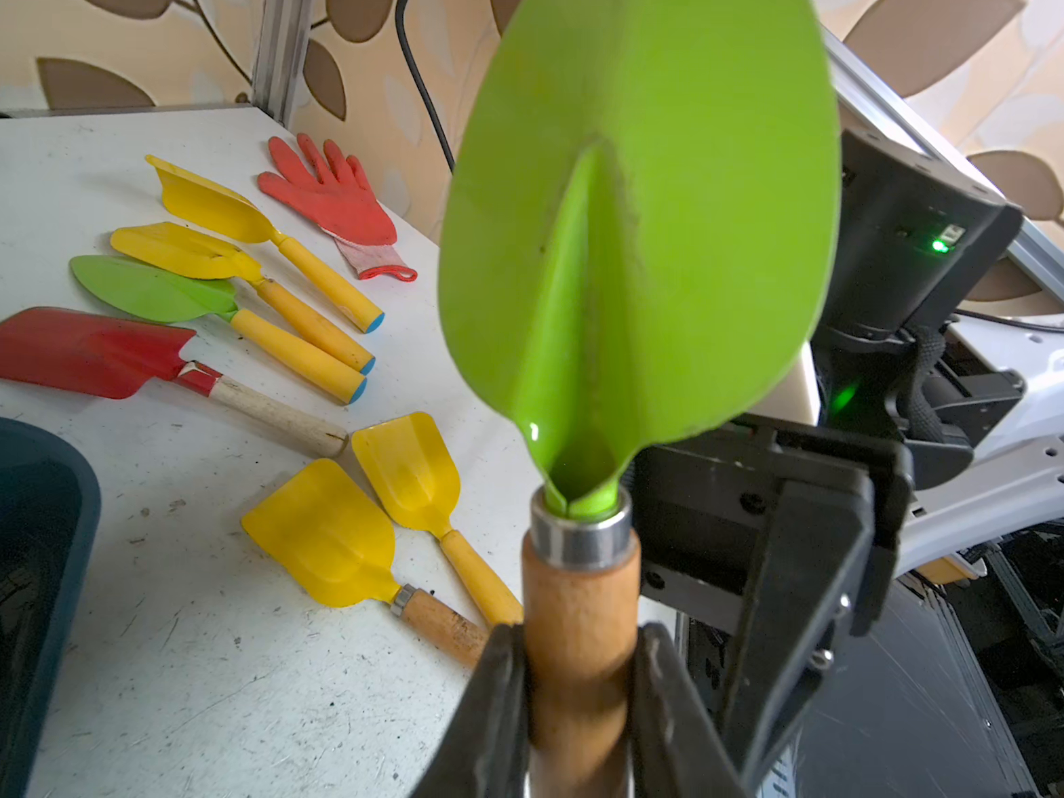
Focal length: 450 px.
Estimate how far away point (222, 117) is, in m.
0.53
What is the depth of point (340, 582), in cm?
29.3
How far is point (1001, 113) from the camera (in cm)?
46.6
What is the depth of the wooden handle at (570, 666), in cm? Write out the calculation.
Actual size ≈ 1.8 cm
Edges: (528, 667), (630, 666)
Apparent size = sqrt((630 - 528)^2 + (667 - 666)^2) = 102 px
Depth = focal length * actual size / apparent size = 450 * 1.8 / 102 = 7.9 cm
